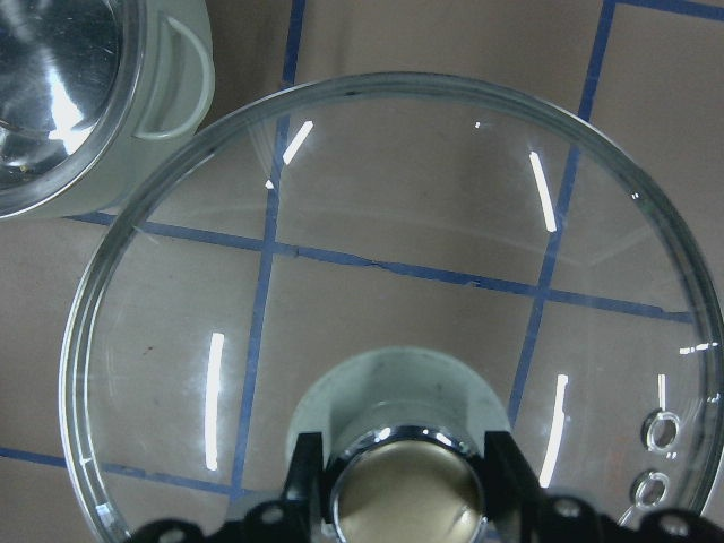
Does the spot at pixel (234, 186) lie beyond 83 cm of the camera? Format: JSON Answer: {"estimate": false}
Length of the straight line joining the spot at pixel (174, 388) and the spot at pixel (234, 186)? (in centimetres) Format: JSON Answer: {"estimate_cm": 17.5}
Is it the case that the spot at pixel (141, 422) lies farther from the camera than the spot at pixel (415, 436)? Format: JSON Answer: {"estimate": true}
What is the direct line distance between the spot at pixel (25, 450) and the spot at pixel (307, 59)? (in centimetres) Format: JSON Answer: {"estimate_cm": 44.5}
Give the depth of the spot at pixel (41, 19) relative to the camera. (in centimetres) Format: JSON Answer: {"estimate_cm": 37.5}
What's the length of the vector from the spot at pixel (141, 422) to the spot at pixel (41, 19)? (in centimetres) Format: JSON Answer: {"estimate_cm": 31.4}
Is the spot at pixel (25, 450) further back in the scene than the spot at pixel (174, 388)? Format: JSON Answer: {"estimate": true}
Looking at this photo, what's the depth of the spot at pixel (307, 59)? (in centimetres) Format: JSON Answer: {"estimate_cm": 41.7}
